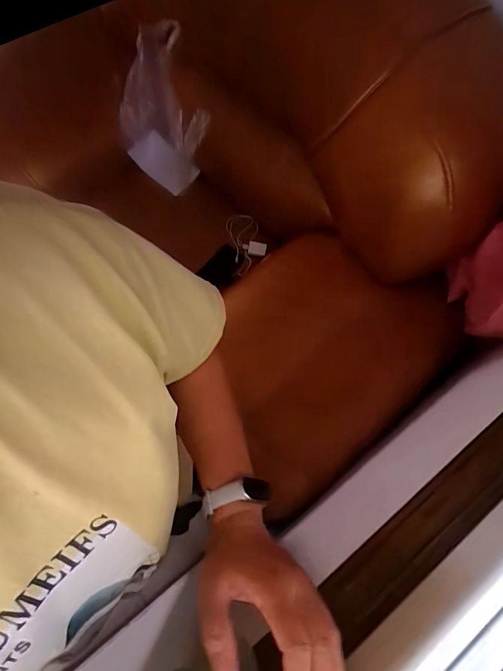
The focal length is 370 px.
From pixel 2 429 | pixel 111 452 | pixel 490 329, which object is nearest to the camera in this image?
pixel 2 429

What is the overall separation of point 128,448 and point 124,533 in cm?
6.8

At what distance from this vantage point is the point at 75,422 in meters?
0.213

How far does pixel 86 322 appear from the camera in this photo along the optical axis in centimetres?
21.1

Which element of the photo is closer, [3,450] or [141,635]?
[3,450]

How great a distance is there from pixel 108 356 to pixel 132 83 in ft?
3.992

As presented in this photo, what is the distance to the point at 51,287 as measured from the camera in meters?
0.193

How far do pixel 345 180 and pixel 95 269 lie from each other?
99.6cm

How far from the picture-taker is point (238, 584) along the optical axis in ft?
0.908

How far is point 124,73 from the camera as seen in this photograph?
1137 millimetres

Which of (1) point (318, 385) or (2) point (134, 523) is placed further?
(1) point (318, 385)

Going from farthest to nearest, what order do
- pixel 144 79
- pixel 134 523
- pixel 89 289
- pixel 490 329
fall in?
pixel 144 79 → pixel 490 329 → pixel 134 523 → pixel 89 289

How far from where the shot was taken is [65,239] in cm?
19.8

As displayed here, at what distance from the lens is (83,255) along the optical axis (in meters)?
0.207

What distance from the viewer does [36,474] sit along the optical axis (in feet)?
0.662

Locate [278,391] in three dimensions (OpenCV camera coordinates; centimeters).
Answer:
(6.1, 12.4, 83.3)

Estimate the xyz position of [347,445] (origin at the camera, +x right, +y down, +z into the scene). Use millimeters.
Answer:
(207, 237, 809)

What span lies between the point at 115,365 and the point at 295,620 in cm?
21.1

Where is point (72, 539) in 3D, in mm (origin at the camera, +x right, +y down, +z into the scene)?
(-112, 128, 235)

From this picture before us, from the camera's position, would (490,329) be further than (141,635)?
No

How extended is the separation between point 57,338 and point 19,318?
2.1cm

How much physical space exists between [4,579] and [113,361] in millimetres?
135

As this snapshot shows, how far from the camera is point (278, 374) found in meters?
0.825
